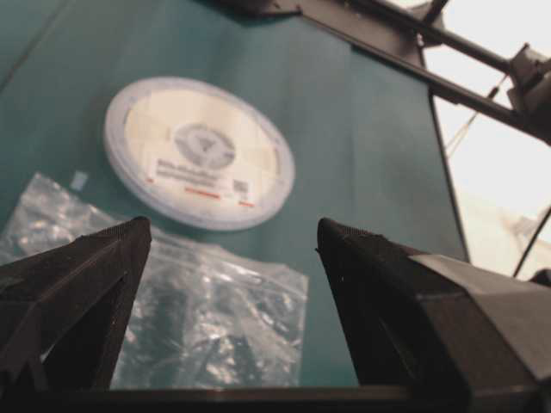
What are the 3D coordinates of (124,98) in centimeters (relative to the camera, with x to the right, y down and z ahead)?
(-11.8, -8.7, 45.7)

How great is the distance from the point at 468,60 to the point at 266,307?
64.9 cm

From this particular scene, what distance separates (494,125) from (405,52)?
17.7 centimetres

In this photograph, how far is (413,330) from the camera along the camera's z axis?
0.089 meters

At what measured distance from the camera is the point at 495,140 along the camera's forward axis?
82.9 cm

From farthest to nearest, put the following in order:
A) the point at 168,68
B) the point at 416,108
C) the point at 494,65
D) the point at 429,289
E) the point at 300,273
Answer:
the point at 494,65 → the point at 416,108 → the point at 168,68 → the point at 300,273 → the point at 429,289

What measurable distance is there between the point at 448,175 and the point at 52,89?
0.411m

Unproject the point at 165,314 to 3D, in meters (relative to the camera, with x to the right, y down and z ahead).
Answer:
(-0.063, 0.071, 0.349)

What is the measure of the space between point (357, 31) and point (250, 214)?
415mm

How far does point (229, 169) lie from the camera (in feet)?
1.488

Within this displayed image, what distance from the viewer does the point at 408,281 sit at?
0.095 metres

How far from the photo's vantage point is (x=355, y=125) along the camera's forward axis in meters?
0.586

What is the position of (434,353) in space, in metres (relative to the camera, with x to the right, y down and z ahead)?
(0.025, 0.022, 0.081)

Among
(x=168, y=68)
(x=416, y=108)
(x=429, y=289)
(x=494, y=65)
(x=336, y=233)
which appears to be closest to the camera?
(x=429, y=289)

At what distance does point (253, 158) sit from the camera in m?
0.474

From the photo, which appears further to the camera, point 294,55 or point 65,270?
point 294,55

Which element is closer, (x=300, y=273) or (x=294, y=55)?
(x=300, y=273)

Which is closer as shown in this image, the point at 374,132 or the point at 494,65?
the point at 374,132

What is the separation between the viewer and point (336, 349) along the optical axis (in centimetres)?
38.5

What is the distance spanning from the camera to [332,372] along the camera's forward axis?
14.62 inches

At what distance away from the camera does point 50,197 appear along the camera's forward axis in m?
0.369

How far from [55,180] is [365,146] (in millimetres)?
315

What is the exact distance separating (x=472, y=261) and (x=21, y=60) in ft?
1.514
